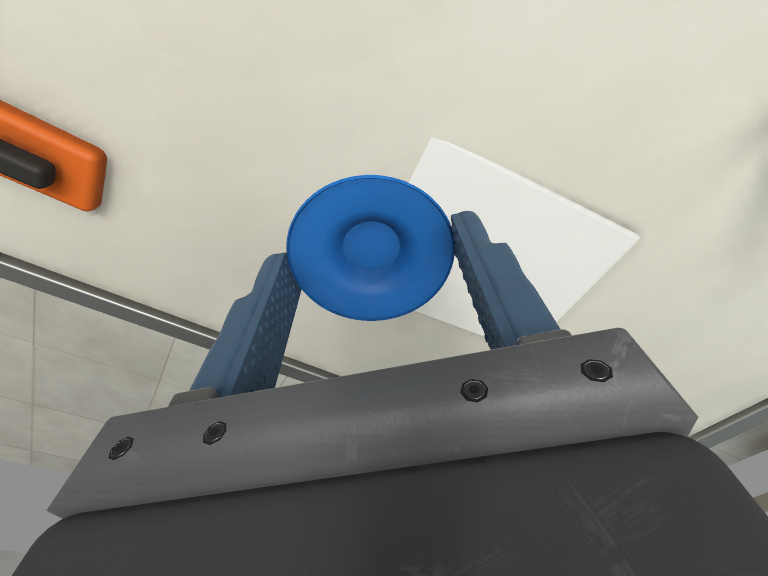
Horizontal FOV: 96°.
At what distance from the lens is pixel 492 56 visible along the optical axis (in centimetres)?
21.2

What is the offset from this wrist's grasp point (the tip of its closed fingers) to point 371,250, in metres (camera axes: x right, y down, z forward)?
(0.000, -0.001, 0.004)

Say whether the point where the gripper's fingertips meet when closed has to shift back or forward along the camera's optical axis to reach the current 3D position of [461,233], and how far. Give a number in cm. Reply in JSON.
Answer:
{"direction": "back", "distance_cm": 2.4}

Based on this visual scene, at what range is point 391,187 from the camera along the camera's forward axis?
5.16 inches

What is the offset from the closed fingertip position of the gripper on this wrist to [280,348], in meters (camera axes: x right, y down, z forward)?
(-0.033, 0.038, -0.026)

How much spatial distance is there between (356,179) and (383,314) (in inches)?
2.66

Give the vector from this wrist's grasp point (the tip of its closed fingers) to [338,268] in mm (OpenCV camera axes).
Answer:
(-15, 7, 3)

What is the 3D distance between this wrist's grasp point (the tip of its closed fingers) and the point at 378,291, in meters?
0.020

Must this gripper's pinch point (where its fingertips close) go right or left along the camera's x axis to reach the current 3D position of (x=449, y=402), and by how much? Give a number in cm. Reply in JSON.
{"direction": "right", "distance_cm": 1.7}

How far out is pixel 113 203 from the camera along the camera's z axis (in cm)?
26.3

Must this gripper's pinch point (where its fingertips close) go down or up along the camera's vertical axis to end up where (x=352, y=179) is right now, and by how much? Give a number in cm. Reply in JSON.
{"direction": "up", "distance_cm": 2.4}

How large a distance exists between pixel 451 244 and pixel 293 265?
0.069 metres

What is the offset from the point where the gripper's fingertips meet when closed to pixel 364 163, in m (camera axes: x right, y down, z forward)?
(-0.009, -0.074, 0.095)

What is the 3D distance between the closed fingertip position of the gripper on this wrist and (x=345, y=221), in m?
0.020

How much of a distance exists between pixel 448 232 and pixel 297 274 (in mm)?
68

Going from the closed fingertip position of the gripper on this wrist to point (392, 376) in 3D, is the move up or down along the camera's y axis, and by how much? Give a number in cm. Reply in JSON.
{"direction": "down", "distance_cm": 3.3}

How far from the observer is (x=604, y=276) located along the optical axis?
12.32 inches

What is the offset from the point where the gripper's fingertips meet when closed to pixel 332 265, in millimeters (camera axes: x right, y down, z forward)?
(-17, 6, 1)

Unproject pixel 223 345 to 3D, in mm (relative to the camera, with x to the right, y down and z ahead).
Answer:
(-50, 18, 109)

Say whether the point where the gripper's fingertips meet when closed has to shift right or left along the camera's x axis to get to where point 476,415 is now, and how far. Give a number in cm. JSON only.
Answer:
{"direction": "right", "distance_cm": 2.1}
